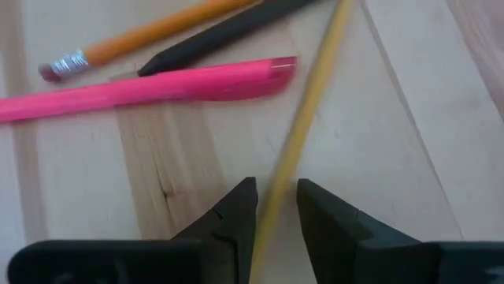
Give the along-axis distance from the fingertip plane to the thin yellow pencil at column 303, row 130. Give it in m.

0.011 m

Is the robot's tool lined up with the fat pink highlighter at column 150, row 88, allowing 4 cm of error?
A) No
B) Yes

A

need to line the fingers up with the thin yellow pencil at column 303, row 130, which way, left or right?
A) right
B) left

A

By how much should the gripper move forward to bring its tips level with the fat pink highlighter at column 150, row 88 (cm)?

0.9 cm

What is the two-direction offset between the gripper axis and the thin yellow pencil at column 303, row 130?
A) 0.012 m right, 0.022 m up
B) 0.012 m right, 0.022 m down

A

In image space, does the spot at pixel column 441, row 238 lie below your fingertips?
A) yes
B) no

A

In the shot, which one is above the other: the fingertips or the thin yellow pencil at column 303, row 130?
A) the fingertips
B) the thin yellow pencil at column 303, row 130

B

